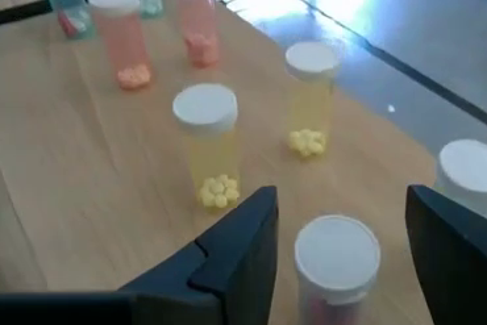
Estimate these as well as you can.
If a caption for this image read 'the pink bottle at (113, 1) is on the left, the yellow bottle at (309, 55) is on the right', would the caption contain an error?
=> no
Which side should I shove the pink bottle at (113, 1) from, right or left, so it slides out of the frame across the more distant side edge?
=> left
If the photo is rotated 90 degrees clockwise, which ends up farther right: the yellow bottle at (309, 55) or the pink bottle at (113, 1)?
=> the pink bottle
